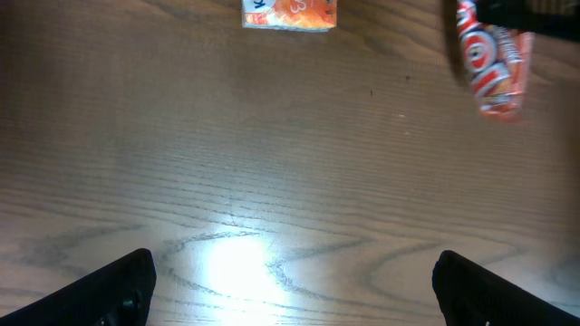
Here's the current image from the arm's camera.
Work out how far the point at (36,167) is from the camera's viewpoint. Looks like 9.6 inches.
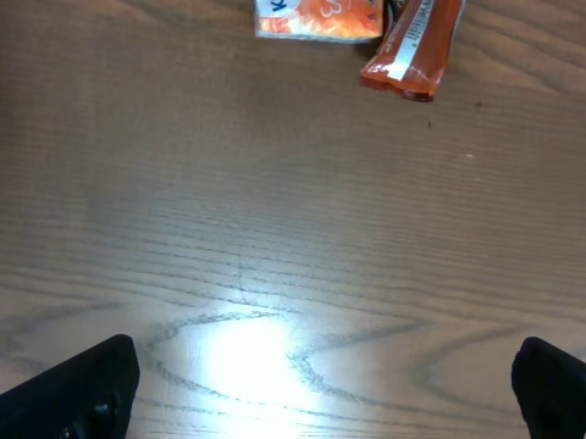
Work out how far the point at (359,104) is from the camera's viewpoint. Looks like 10.2 inches.
